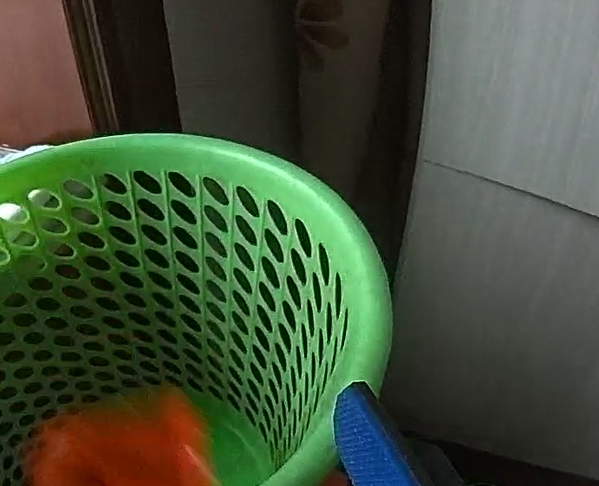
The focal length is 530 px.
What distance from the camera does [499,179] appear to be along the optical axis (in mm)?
514

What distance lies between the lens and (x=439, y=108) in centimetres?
49.6

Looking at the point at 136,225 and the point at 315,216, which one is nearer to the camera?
the point at 315,216

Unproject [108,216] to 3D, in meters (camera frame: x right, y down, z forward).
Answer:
(-0.127, -0.018, 0.341)

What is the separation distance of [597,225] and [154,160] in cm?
44.1

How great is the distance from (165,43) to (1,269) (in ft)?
0.710

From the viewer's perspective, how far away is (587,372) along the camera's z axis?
0.618 metres

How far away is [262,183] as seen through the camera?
1.008 feet

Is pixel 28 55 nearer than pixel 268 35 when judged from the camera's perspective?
Yes

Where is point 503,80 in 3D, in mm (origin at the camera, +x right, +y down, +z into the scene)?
(193, -144, 450)

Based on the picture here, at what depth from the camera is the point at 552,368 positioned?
2.096 feet

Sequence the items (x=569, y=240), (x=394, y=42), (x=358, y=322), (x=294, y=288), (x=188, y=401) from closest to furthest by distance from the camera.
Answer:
(x=358, y=322) → (x=294, y=288) → (x=188, y=401) → (x=569, y=240) → (x=394, y=42)

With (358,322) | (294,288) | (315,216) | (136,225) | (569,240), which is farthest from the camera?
(569,240)

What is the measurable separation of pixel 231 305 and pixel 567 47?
1.176 feet

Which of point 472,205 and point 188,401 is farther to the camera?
point 472,205

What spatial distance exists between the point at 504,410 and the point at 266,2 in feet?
2.082

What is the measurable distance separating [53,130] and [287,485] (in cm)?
34.1

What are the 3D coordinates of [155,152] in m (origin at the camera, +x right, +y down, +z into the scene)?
(-0.088, -0.057, 0.322)

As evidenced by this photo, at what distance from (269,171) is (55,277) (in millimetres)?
171

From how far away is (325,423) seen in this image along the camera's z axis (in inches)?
7.10

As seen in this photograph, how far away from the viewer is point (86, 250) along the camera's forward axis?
13.68 inches

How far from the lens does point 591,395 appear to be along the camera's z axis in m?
0.635

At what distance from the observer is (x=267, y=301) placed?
0.343 meters
